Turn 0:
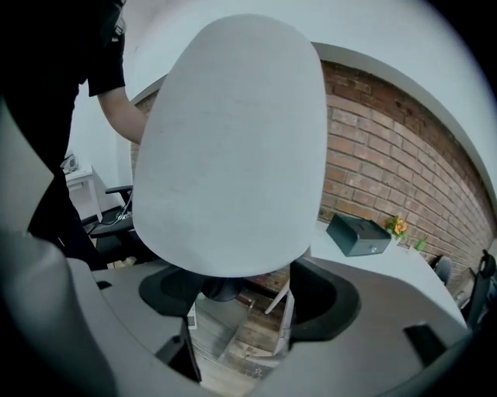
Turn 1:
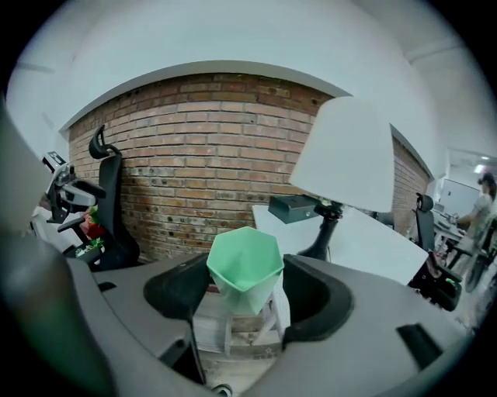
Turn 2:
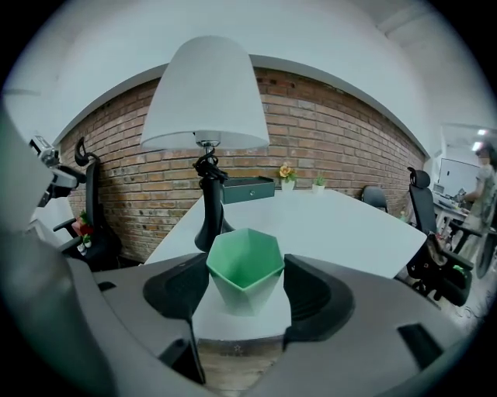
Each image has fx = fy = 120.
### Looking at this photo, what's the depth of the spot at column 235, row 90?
10.8 cm from the camera.

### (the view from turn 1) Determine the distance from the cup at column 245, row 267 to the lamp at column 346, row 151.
Straight line: 20.3 cm.

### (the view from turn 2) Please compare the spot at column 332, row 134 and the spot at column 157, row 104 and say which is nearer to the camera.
The spot at column 157, row 104 is the nearer one.

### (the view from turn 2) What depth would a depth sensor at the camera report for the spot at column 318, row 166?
That's 65.8 cm.

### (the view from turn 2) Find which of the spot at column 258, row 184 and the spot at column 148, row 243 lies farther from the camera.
It would be the spot at column 148, row 243.

